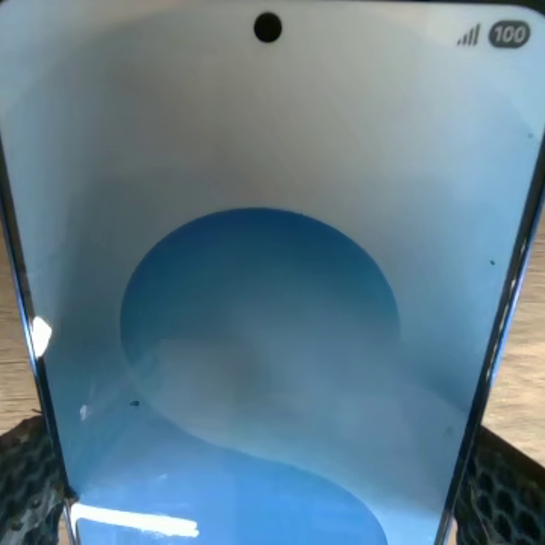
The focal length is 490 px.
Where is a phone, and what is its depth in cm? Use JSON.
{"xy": [271, 159], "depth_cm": 6.9}
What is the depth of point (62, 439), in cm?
8.8
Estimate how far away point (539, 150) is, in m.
0.065
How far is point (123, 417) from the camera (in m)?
0.085
